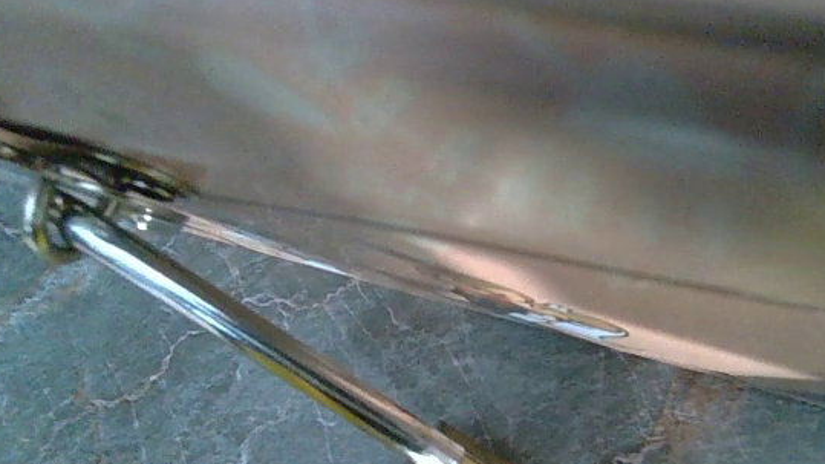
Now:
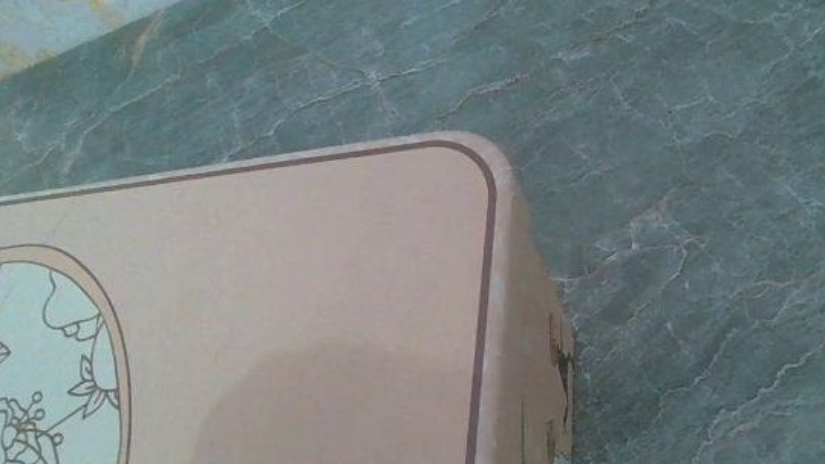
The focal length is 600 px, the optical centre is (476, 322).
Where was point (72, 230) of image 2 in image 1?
out of view
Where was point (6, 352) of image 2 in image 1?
out of view
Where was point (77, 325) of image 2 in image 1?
out of view
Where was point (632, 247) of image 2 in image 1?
out of view
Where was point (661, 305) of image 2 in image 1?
out of view
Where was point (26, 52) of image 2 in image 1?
out of view
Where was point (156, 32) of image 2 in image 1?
out of view
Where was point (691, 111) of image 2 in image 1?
out of view
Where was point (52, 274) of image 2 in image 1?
out of view
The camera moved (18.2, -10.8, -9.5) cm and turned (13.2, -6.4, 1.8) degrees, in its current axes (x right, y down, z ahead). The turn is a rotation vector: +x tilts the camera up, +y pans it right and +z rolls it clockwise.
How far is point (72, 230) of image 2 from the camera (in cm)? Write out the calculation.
Match in image 1: out of view, so can't triangulate
Depth by eye ≈ 13.3 cm
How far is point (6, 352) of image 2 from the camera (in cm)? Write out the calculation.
Match in image 1: out of view, so can't triangulate
Depth by eye ≈ 12.5 cm
